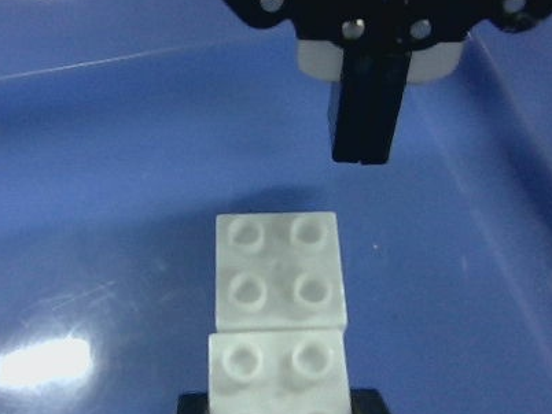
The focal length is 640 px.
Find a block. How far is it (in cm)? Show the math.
Location: (278, 259)
Edges: (217, 273), (341, 270)
Apparent size = √((341 - 217)² + (273 - 270)²) = 124 px
True size ≈ 3.1 cm
Distance from the camera = focal length × true size / apparent size = 640 × 3.1 / 124 = 16.0 cm
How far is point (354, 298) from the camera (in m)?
0.180
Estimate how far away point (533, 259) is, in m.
0.185
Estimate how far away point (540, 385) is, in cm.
16.5
